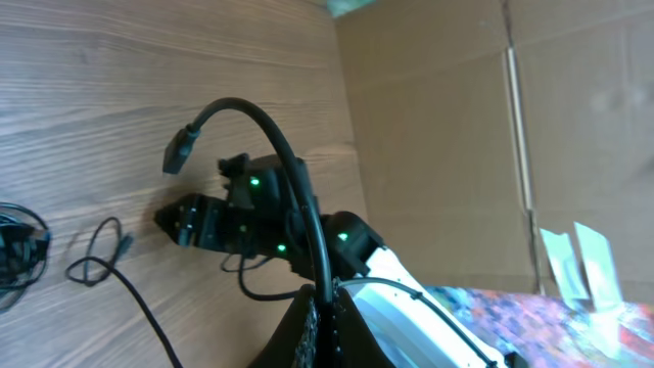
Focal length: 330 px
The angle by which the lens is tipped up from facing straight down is 55 deg.
